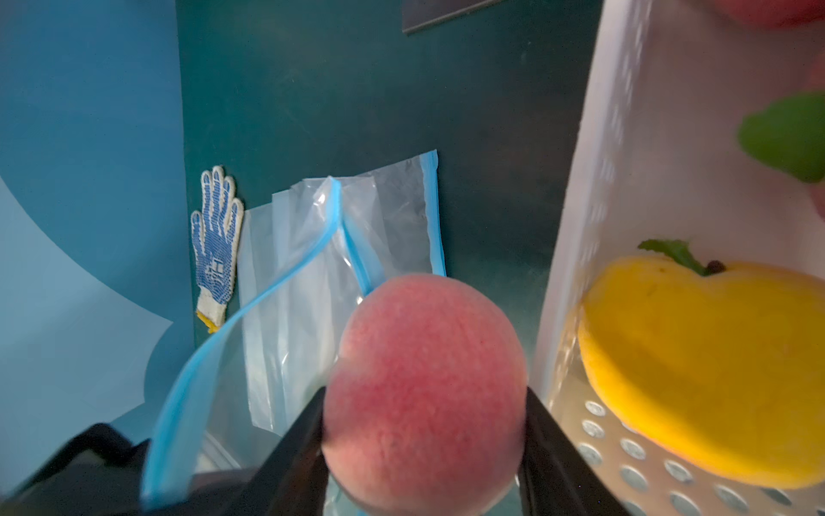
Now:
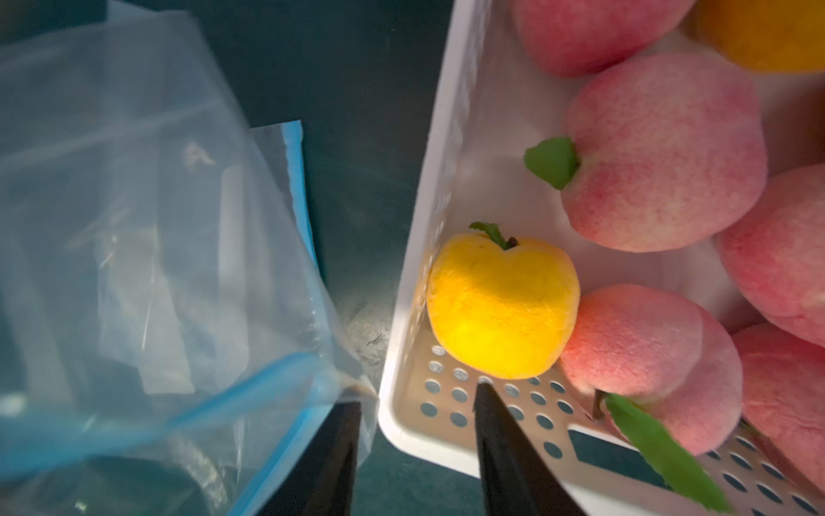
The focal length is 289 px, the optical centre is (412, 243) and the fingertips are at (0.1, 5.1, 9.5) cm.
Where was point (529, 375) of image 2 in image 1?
[777, 483]
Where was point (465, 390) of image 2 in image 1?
[641, 472]
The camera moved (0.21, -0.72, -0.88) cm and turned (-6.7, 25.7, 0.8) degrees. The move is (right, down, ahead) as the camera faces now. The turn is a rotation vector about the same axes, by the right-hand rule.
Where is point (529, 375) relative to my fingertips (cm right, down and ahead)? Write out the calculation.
Match in image 1: (777, 483)
Lens distortion: small
With the camera's turn undone = (777, 483) rotated by (6.7, -25.7, -0.8) degrees = (543, 368)
Shift in x = 543 - 529 = 14 px
Pixels from centre = 543 - 412 = 131 px
Depth = (focal length × move right - pixels from centre × move ahead) / shift = (289 × 0.21 - 131 × (-0.88)) / 14 = (60.69 - (-115.28)) / 14 = 175.97 / 14 = 12.6 cm
Right of the camera ≈ 5.1 cm
Down from the camera ≈ 5.3 cm
From the fingertips = (right, down, depth) - fingertips = (5.1, 5.3, 12.6) - (0.1, 5.1, 9.5) = (5.0, 0.2, 3.1) cm
Is that point where the fingertips would close? no
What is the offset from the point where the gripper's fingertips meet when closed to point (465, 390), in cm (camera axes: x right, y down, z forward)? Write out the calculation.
Match in image 1: (641, 472)
Lens distortion: small
With the camera's turn undone = (641, 472) rotated by (6.7, -25.7, -0.8) degrees = (471, 384)
Shift in x = 471 - 465 = 6 px, too small to triangulate
Depth by eye ≈ 15.9 cm
Right of the camera ≈ 2.9 cm
Down from the camera ≈ 7.5 cm
From the fingertips = (right, down, depth) - fingertips = (2.9, 7.5, 15.9) - (0.1, 5.1, 9.5) = (2.8, 2.4, 6.4) cm
Is that point where the fingertips would close? no
